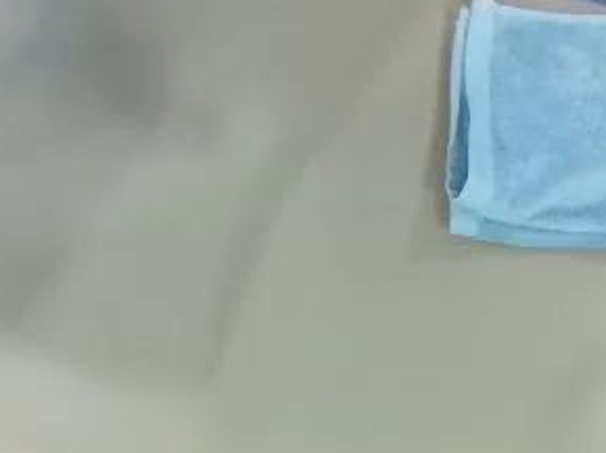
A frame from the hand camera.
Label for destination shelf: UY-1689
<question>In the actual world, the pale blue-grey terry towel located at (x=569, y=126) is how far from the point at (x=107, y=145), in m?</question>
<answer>Straight line: 0.35 metres.</answer>
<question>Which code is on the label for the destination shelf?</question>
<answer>UY-1689</answer>
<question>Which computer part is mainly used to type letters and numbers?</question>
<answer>The keyboard</answer>
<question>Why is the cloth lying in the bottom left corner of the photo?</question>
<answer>The cloth is actually in the upper right of the photo, not the bottom left.</answer>
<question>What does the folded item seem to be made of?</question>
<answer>It seems to be made of soft, fuzzy terry fabric.</answer>
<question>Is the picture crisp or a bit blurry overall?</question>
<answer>A bit blurry</answer>
